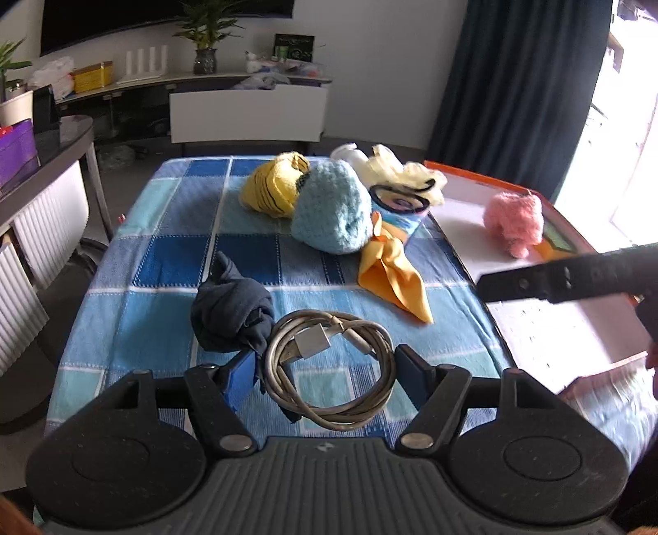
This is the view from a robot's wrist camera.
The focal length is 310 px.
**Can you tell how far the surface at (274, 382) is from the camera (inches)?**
5.1

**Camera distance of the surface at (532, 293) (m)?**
0.132

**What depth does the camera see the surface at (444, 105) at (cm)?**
139.6

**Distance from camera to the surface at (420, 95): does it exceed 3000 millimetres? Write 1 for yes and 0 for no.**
0

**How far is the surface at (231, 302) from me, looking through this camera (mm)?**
147

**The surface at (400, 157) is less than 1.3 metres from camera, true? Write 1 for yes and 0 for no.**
0

